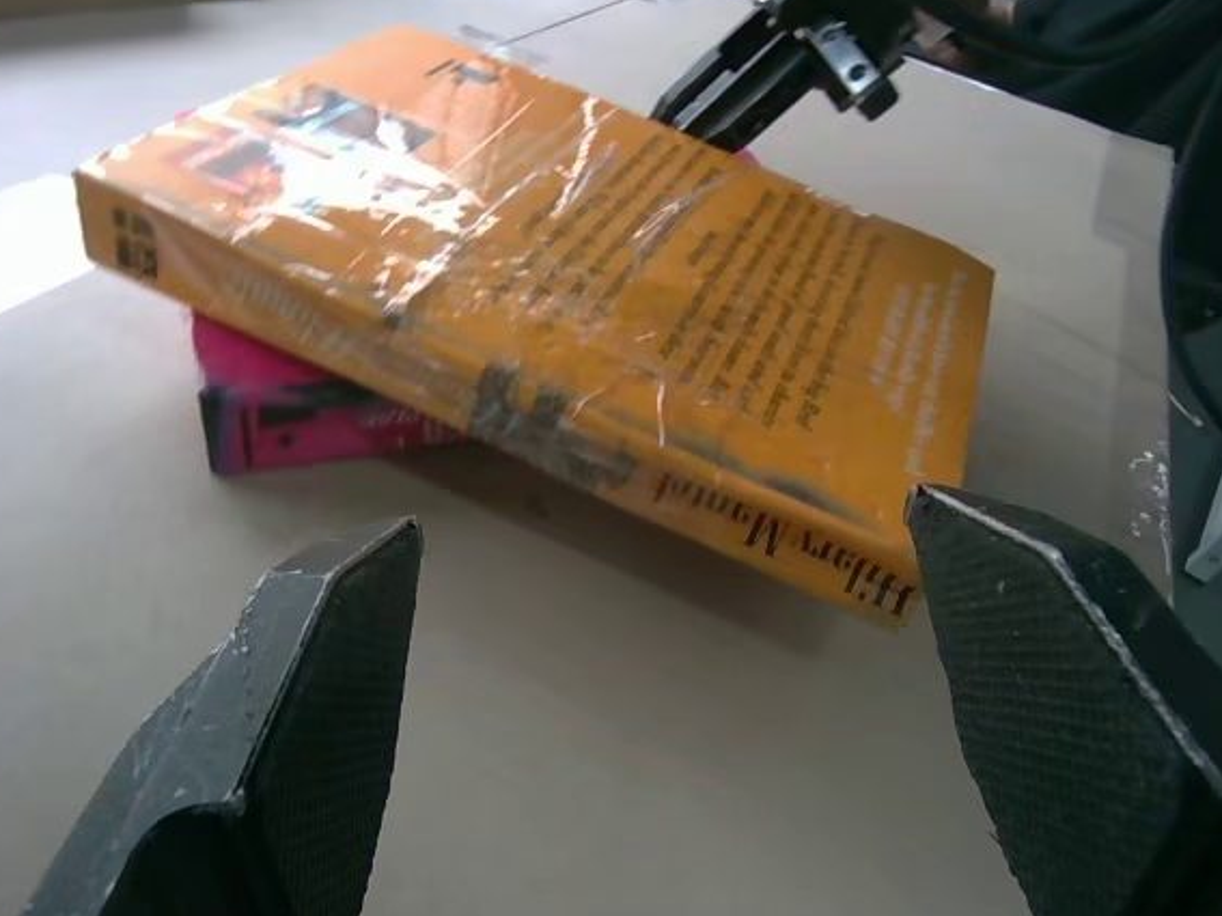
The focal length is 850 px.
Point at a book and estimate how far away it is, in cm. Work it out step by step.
Position in the image: (740, 354)
Edges: (180, 118), (965, 455)
Span in pixels = sqrt((965 - 180)**2 + (455 - 118)**2) = 854 px
Real span ~ 21.4 cm
Distance from the camera = focal length * real span / span in pixels = 850 * 21.4 / 854 = 21.3 cm
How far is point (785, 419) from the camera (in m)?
0.19
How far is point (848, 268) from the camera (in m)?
0.24
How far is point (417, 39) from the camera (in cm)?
28.5
